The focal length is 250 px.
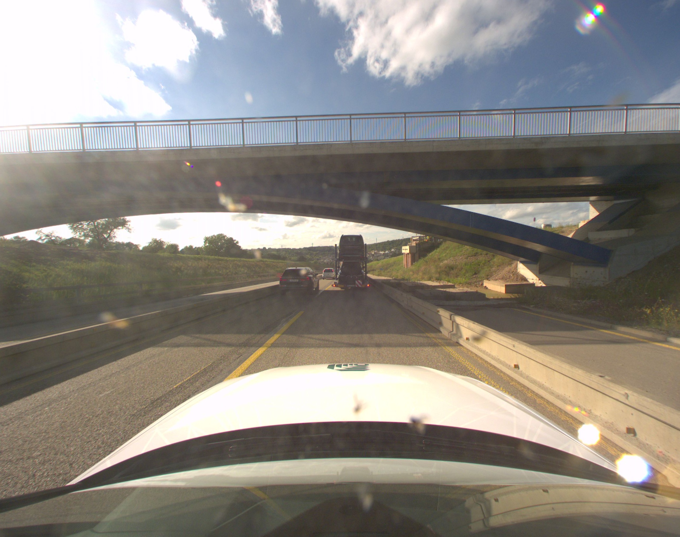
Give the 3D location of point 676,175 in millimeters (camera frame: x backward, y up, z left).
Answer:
(-14357, 5109, -18726)

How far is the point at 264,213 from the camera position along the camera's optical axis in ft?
69.7

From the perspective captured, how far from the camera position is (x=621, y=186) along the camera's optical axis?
1864 centimetres

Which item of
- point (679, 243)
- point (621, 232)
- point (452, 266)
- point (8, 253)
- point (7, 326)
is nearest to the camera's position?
point (7, 326)

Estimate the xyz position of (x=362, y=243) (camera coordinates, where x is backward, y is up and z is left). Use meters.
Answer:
(-17.46, 1.61, -1.25)

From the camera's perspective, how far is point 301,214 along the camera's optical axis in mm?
20113

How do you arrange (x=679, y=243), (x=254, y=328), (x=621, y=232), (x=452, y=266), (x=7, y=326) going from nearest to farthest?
(x=254, y=328), (x=7, y=326), (x=679, y=243), (x=621, y=232), (x=452, y=266)

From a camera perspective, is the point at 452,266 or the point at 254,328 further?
the point at 452,266

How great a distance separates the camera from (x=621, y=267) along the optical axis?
14.1 metres

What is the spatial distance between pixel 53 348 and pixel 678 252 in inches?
914

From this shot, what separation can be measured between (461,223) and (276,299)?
1078 centimetres

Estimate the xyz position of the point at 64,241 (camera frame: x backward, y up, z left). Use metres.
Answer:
(-71.88, 7.03, 79.25)

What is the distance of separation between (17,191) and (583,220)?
4208cm

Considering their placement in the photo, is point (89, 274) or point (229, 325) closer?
point (229, 325)

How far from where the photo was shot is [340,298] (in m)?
12.8

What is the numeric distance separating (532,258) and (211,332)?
72.3ft

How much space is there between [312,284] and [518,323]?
10141mm

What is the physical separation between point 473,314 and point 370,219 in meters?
12.5

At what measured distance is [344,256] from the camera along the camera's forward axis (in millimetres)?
17517

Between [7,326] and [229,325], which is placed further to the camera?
[7,326]

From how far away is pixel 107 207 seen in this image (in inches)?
764

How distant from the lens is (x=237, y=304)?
10592 millimetres

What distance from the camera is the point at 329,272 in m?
34.6
